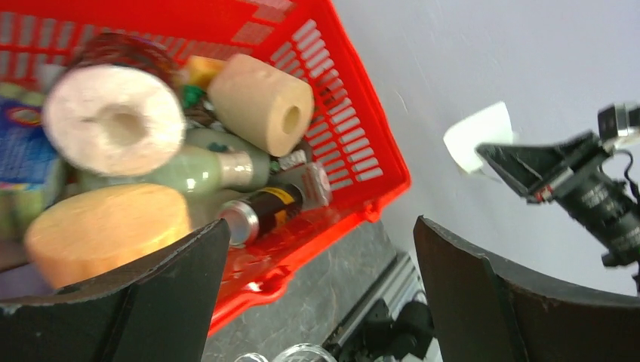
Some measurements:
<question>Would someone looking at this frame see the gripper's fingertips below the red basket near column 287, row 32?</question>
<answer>yes</answer>
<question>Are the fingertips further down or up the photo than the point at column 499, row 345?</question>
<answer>up</answer>
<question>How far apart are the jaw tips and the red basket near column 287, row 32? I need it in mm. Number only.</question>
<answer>425</answer>
